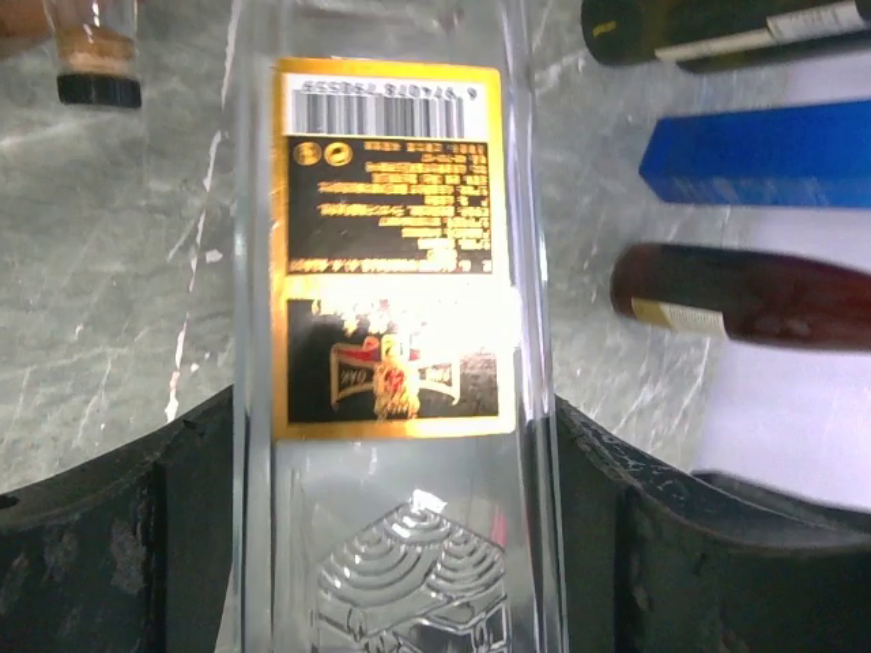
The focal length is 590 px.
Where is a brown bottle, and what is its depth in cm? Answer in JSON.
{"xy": [756, 298], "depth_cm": 42.8}
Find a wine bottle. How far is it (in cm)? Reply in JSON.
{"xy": [636, 30], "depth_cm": 41.2}
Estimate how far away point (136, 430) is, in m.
0.302
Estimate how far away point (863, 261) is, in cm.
62.6
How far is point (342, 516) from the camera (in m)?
0.126
